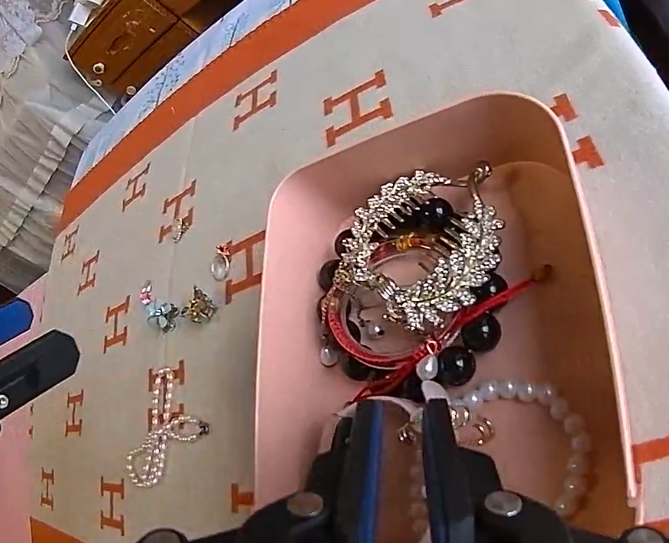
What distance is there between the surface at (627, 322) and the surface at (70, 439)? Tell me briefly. Around 45.1 centimeters, point to point.
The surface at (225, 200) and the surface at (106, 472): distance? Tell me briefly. Somewhere around 23.2 centimeters.
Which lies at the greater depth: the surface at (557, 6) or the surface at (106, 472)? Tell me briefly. Farther: the surface at (106, 472)
